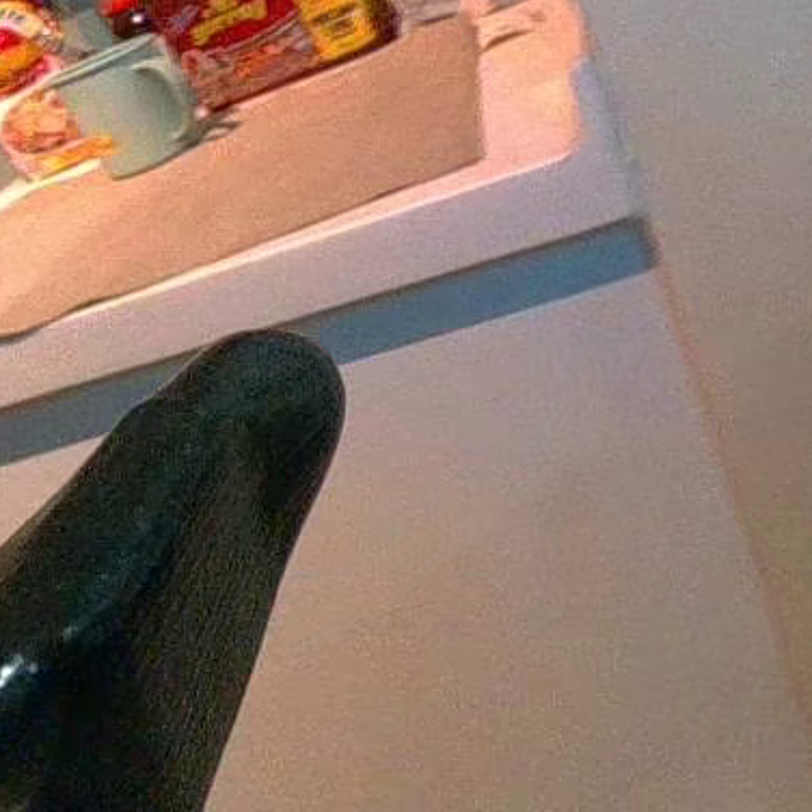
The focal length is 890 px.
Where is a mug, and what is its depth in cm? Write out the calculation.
Pixel: (126, 93)
Edges: (82, 131), (185, 80)
Apparent size = √((185 − 82)² + (131 − 80)²) = 115 px
True size ≈ 7.9 cm
Depth = focal length × true size ÷ apparent size = 890 × 7.9 ÷ 115 = 61.1 cm
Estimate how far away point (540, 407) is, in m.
0.441
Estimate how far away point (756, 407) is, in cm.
42.4
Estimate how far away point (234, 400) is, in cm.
8.1
